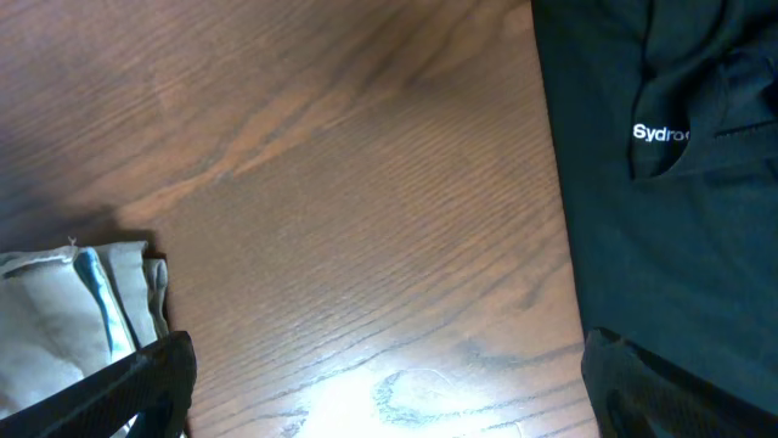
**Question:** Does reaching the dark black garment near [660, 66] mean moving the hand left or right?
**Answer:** Right.

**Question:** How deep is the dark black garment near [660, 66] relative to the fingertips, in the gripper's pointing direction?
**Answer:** 20.6 cm.

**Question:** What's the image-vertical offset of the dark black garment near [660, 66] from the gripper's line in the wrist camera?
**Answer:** 5.5 cm up.

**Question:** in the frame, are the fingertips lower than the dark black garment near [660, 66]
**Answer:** Yes.

